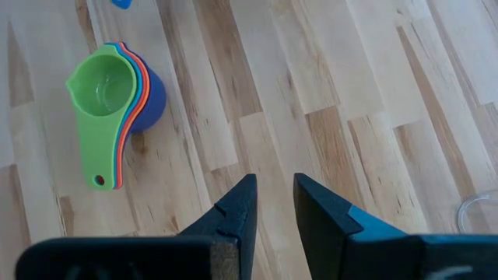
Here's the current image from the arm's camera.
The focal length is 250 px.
The forward offset of the green measuring cup at <101, 85> from the gripper's fingertips along the approach axis is 17 cm.
For alignment with the green measuring cup at <101, 85>, the direction of travel is left.
